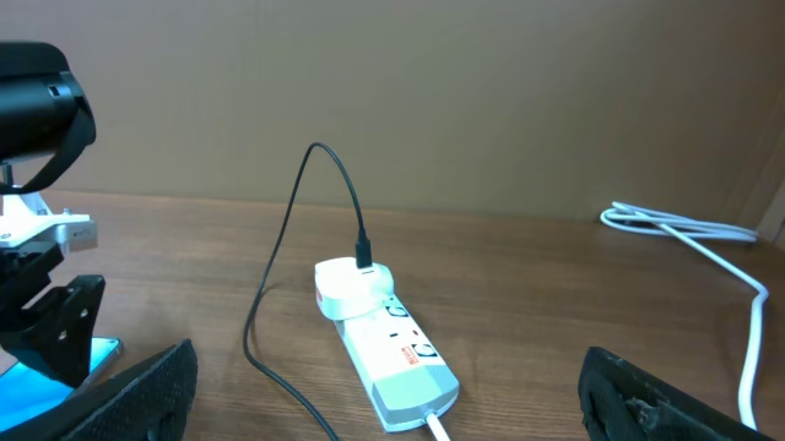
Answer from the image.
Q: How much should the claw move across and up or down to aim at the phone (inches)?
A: 10.3 inches left; 6.5 inches down
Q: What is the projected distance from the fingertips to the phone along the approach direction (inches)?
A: 5.4 inches
